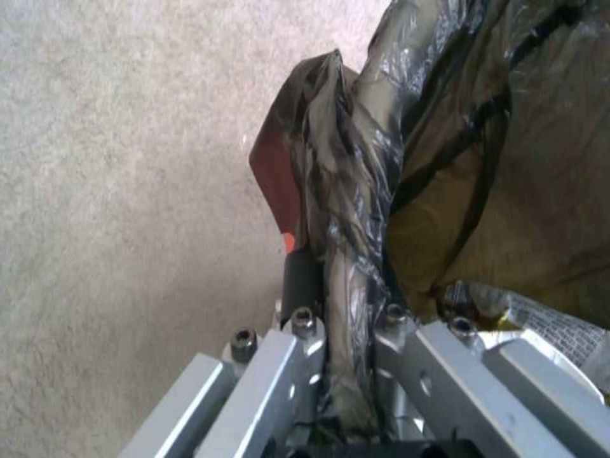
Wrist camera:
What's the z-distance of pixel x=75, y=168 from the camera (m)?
0.304 meters.
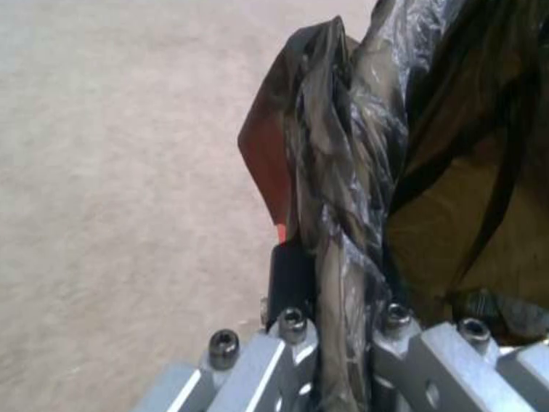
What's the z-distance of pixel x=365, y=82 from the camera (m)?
0.137 meters.
